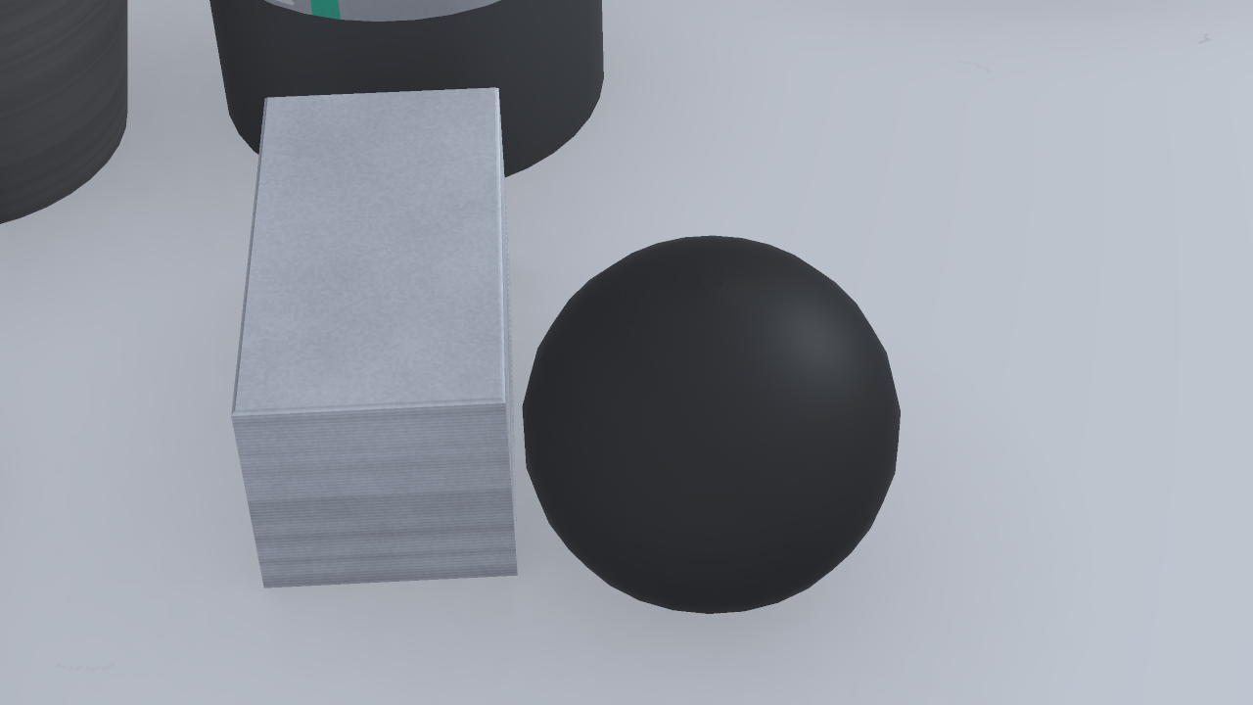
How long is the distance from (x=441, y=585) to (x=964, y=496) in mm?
86

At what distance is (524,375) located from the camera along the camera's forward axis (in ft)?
1.257

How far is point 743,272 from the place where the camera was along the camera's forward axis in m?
0.317

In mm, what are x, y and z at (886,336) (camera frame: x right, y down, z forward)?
(46, -3, 389)

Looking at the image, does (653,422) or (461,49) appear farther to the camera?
(461,49)

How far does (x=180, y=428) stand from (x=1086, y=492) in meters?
0.151

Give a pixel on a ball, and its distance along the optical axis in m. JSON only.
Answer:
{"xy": [711, 425], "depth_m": 0.305}

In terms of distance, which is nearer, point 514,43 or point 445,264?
point 445,264

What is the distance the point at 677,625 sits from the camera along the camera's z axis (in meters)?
0.342

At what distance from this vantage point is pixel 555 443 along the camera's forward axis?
31.7cm

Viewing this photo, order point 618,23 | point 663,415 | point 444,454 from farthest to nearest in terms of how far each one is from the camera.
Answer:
1. point 618,23
2. point 444,454
3. point 663,415

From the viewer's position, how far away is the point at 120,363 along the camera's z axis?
387mm

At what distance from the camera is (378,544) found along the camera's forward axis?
342 millimetres

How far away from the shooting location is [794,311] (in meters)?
0.314

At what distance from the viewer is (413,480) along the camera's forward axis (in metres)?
0.333

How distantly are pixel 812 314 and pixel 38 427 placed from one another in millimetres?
141

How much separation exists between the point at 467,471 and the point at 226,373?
0.071 m

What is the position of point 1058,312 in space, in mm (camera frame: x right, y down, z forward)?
(77, -7, 393)
